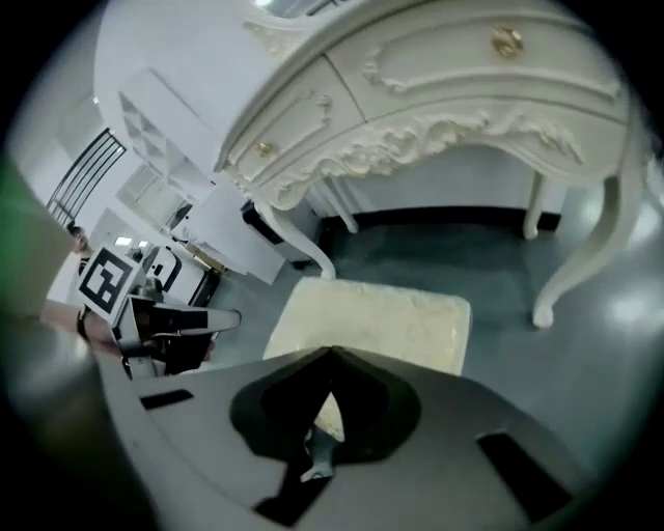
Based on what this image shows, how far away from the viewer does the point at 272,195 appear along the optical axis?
39.8cm

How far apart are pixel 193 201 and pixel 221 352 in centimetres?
148.6

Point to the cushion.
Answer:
(379, 316)

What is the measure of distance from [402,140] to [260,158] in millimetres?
294

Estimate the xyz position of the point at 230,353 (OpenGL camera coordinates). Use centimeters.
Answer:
(-87.7, -72.2, -109.5)

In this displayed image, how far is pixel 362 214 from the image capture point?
0.93 meters

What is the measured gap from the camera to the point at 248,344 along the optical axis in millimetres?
1033

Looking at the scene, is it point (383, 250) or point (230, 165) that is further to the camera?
point (383, 250)

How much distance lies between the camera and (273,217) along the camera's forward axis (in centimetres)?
53.3

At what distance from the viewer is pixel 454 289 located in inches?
21.32

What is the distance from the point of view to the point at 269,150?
26.7 cm

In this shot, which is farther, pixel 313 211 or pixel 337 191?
pixel 313 211

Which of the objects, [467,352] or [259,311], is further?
[259,311]

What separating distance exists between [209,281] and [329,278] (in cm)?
203.2

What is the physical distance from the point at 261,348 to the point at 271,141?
1127mm

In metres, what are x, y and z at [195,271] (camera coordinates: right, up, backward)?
(-1.922, -0.042, -1.759)

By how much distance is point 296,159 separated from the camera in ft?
0.93

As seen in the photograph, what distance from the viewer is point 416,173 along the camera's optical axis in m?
0.58
